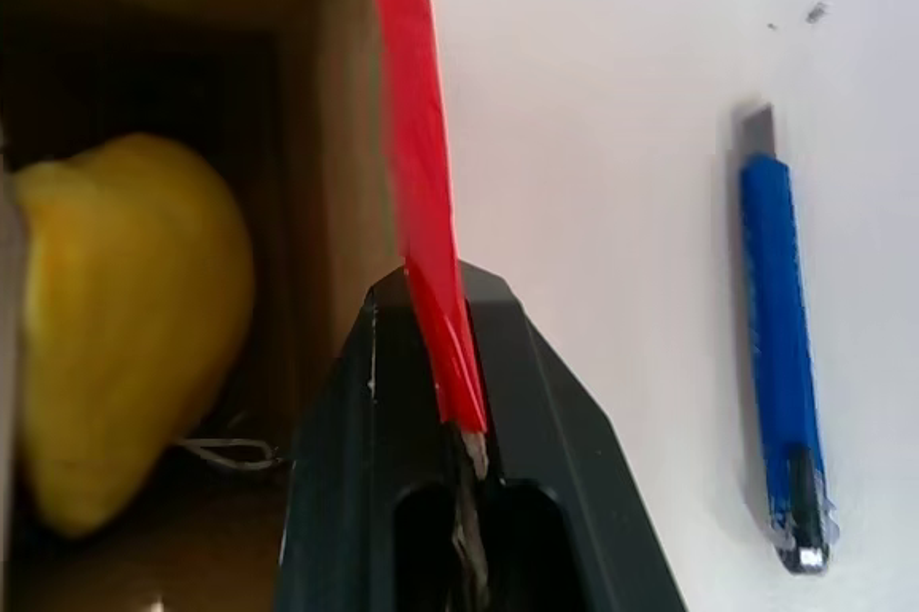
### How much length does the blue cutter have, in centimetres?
12 centimetres or so.

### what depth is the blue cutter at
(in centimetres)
Close to 18 centimetres.

